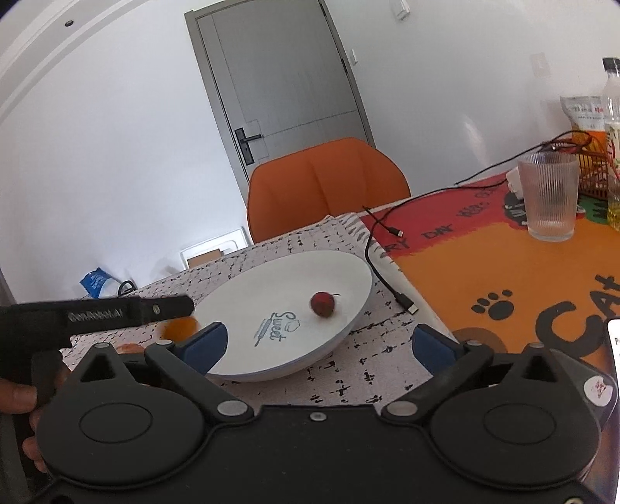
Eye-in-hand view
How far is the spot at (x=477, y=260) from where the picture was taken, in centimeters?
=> The camera is 30.3cm from the spot at (x=477, y=260).
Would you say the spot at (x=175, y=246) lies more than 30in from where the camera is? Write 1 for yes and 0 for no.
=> 1
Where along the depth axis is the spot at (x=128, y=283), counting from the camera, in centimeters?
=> It's about 175.5cm away.
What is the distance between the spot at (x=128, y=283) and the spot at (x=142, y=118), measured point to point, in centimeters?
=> Looks like 115.0cm.
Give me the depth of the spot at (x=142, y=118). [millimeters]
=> The camera is 1456mm from the spot at (x=142, y=118).
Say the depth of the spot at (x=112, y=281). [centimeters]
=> Roughly 169.1cm from the viewpoint.
